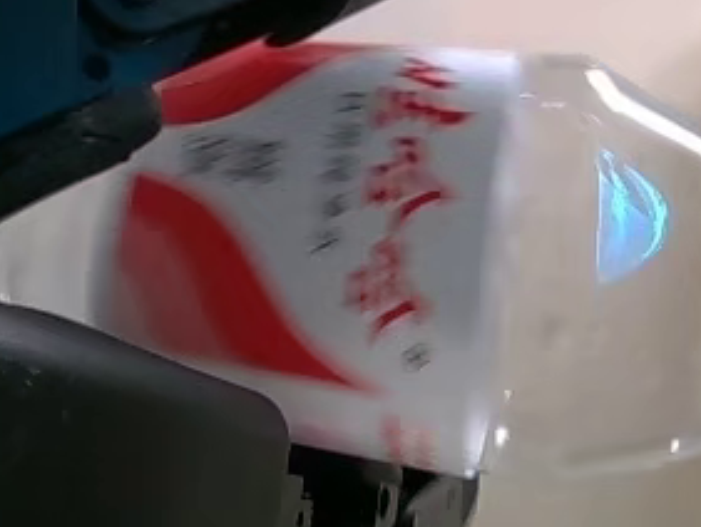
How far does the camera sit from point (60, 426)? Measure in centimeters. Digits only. 6.8
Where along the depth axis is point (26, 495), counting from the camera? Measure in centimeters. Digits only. 6.6
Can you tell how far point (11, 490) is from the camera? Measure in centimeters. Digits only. 6.5
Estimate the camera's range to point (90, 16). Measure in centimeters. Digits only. 8.0
